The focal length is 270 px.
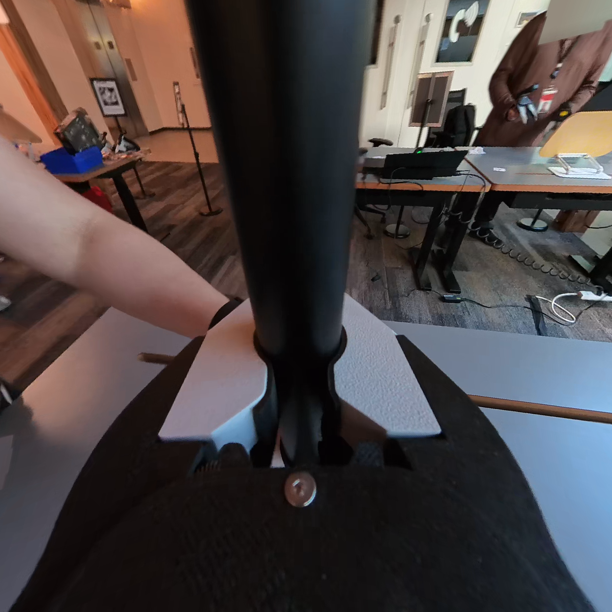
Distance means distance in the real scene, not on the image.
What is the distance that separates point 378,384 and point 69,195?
344mm

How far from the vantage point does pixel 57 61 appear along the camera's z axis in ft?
12.84

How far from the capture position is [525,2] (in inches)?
110.47

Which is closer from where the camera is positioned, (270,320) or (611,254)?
(270,320)

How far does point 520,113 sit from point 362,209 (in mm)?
1262

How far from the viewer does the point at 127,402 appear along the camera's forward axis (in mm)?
455

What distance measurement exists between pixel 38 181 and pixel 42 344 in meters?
1.89

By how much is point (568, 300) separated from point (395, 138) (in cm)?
313.4

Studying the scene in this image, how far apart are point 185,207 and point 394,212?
237.9cm

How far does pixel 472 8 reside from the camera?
2882mm

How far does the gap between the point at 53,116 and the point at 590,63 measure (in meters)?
4.19

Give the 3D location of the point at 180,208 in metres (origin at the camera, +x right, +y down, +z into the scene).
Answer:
(-1.446, -1.130, 3.045)

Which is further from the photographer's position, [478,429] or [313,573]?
[478,429]

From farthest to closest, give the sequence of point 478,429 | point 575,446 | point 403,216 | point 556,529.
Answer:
point 403,216, point 575,446, point 556,529, point 478,429

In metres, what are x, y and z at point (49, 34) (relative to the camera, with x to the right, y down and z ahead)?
(-3.767, -3.999, 3.840)

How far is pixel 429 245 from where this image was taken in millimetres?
1908

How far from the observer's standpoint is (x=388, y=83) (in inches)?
133.64

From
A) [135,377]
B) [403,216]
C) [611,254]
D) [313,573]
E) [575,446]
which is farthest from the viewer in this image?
[403,216]

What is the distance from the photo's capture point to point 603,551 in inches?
12.13

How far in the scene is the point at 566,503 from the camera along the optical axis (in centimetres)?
34.2

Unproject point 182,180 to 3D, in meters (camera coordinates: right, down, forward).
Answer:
(-1.772, -1.811, 3.789)

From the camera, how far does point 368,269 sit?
2124 millimetres

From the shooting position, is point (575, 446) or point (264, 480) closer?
point (264, 480)
